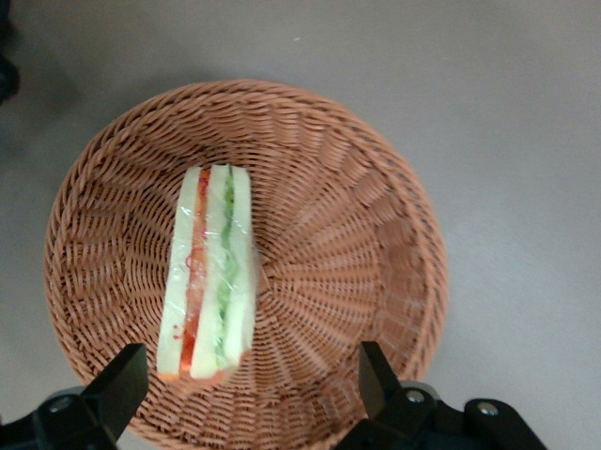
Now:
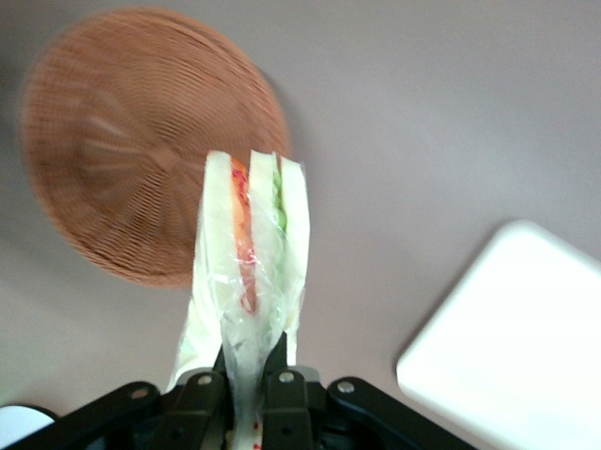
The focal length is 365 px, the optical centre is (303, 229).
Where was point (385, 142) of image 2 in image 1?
[540, 348]
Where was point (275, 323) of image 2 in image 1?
moved
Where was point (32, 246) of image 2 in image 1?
[5, 322]
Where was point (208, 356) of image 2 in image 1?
moved
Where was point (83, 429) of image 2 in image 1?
on the gripper
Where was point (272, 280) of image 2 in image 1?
moved
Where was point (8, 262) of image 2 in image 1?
out of view
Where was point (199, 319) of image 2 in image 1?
moved
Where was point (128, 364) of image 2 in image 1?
out of view
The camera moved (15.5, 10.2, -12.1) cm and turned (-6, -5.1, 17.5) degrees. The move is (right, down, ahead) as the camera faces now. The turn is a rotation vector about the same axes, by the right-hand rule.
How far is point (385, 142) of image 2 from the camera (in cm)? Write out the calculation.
Match in image 1: (540, 348)
Lens distortion: small
Without the rotation = (540, 348) rotated by (6, 5.1, -17.5) degrees = (605, 230)
Disparity in x = 605 − 385 = 220 px
Pixels from centre = 605 − 303 = 302 px
Depth = (focal length × move right − pixels from centre × move ahead) / disparity = (365 × 15.5 − 302 × (-12.1)) / 220 = (5657.5 − (-3654.2)) / 220 = 9311.7 / 220 = 42.3 cm
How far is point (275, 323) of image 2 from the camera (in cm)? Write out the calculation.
Match in image 1: it moved, so can't triangulate
Depth by eye ≈ 14.2 cm
